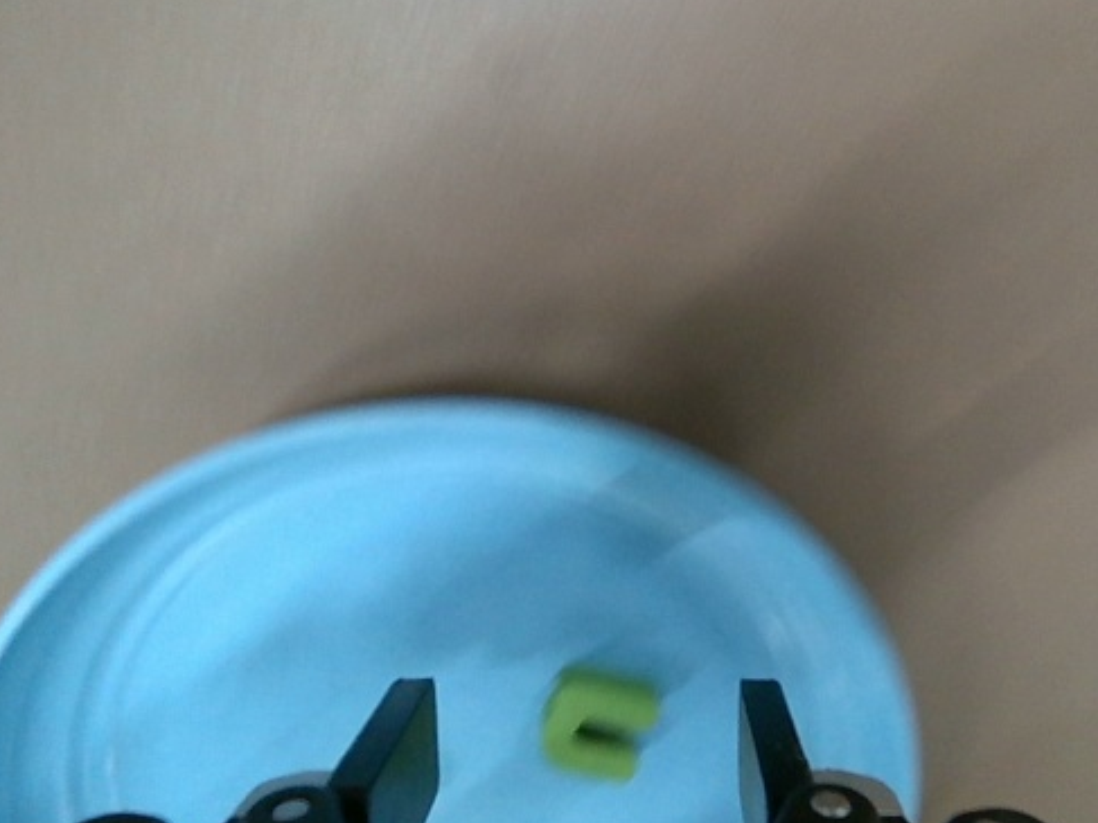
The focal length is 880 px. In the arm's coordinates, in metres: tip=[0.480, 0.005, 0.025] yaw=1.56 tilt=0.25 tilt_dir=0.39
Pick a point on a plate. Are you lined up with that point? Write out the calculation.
Plate: at (183, 587)
Spot straight below the gripper: (580, 634)
Error right in the picture ~ -0.080 m
Error up in the picture ~ 0.018 m
Picture right, in the arm's axes = (cos(yaw), sin(yaw)) = (cos(1.56), sin(1.56)) = (0.011, 1.000)
Picture up, in the arm's axes = (-sin(yaw), cos(yaw)) = (-1.000, 0.011)
Move = error right * picture right + error up * picture up = -0.080 * (0.011, 1.000) + 0.018 * (-1.000, 0.011) = (-0.019, -0.080) m
New position = tip + move = (0.480, 0.005) + (-0.019, -0.080) = (0.461, -0.075) m
Distance to move = sqrt((-0.019)**2 + (-0.080)**2) = 0.082 m
Lined up (within 0.02 m)? 0.082 >= 0.02, so no
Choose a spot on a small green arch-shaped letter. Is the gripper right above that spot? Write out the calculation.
Small green arch-shaped letter: at (594, 720)
Spot straight below the gripper: (580, 634)
Error right in the picture ~ 0.002 m
Error up in the picture ~ -0.021 m
Picture right, in the arm's axes = (cos(yaw), sin(yaw)) = (cos(1.56), sin(1.56)) = (0.011, 1.000)
Picture up, in the arm's axes = (-sin(yaw), cos(yaw)) = (-1.000, 0.011)
Move = error right * picture right + error up * picture up = 0.002 * (0.011, 1.000) + (-0.021) * (-1.000, 0.011) = (0.021, 0.002) m
New position = tip + move = (0.480, 0.005) + (0.021, 0.002) = (0.501, 0.007) m
Distance to move = sqrt(0.021**2 + 0.002**2) = 0.021 m
Lined up (within 0.02 m)? 0.021 >= 0.02, so no
